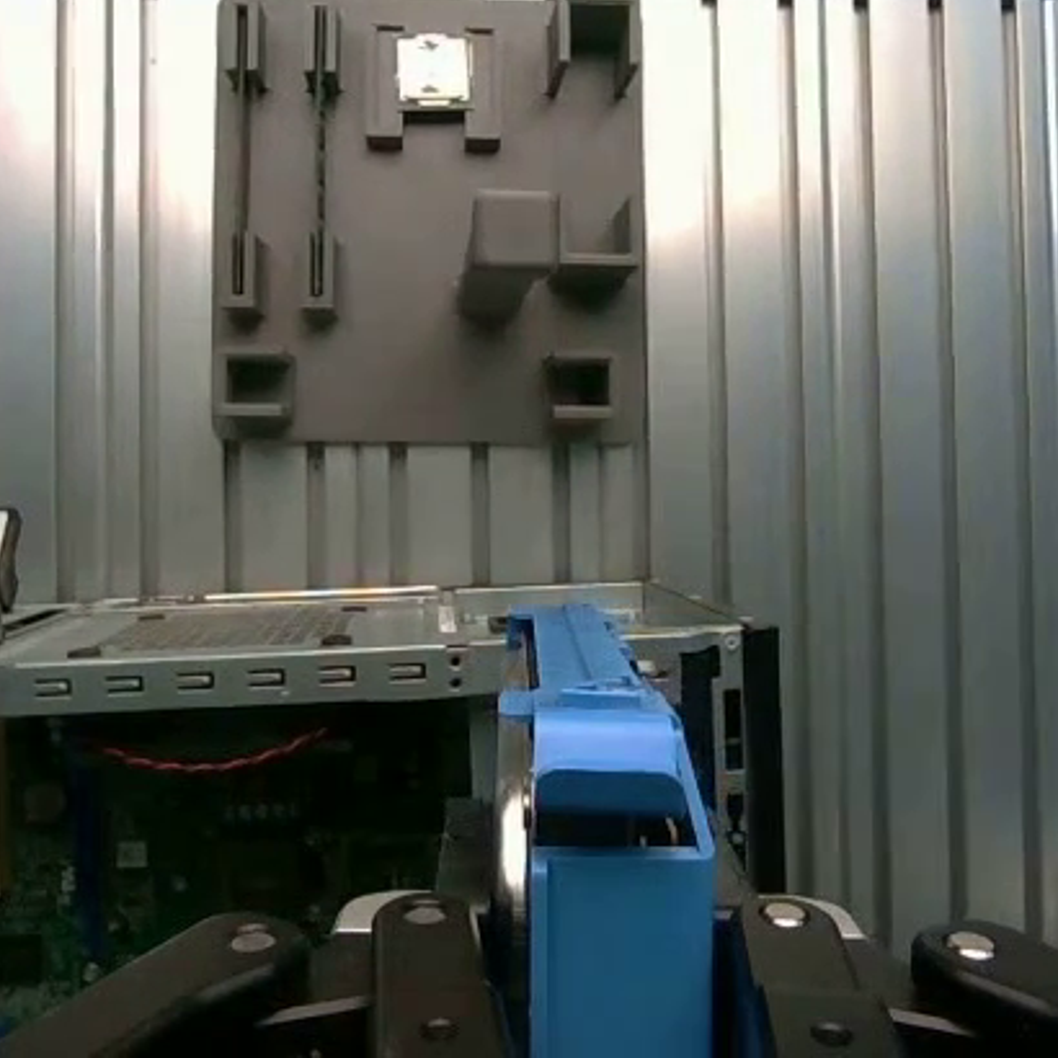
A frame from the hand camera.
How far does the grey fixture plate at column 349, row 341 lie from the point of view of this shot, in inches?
around 19.3 inches
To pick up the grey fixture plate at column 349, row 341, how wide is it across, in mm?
around 200 millimetres
